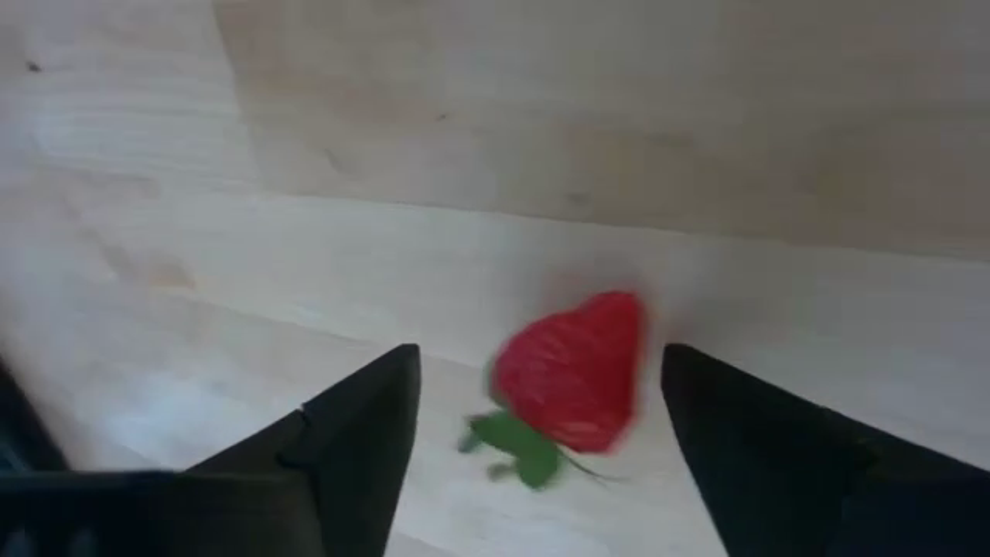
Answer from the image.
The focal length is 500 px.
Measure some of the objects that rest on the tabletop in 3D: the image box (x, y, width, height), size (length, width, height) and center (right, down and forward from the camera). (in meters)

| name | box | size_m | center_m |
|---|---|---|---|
| red strawberry | [492, 292, 153, 161] | [0.028, 0.020, 0.029] | [0.018, 0.015, 0.103] |

